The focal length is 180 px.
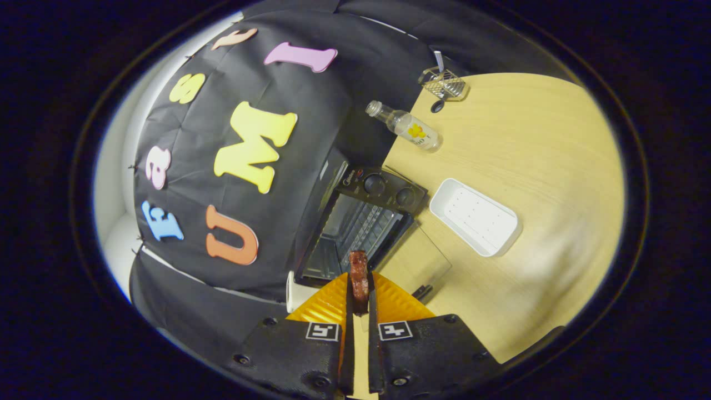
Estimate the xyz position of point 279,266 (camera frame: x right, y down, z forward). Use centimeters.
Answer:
(-38.1, 35.1, 79.7)

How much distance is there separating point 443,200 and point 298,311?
0.345 m

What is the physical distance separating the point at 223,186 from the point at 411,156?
0.754 m

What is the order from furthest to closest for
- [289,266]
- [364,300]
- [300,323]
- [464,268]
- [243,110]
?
[289,266] → [243,110] → [464,268] → [364,300] → [300,323]

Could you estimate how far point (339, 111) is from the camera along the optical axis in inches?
22.88

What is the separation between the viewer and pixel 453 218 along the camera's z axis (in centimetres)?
31.3

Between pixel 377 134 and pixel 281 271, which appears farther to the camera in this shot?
pixel 281 271

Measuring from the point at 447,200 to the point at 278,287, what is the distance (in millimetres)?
976

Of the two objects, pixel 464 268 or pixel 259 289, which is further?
pixel 259 289

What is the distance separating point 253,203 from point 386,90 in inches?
30.10

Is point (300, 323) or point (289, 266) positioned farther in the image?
point (289, 266)

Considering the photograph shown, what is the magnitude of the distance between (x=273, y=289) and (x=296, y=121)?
3.237ft

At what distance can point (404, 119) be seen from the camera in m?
0.337

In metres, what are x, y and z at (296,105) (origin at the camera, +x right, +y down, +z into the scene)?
(-0.217, -0.420, 0.544)

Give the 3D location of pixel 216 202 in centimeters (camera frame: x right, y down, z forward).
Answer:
(-61.8, -1.3, 62.3)

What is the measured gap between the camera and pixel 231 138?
542mm

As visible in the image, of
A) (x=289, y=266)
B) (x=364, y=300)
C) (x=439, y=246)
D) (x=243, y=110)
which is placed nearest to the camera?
(x=364, y=300)

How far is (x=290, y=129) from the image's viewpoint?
0.581 m

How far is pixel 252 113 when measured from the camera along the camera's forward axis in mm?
521

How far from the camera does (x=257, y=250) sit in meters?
0.743

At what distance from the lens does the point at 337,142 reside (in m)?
0.629

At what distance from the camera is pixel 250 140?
1.858 feet

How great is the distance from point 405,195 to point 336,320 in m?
0.306
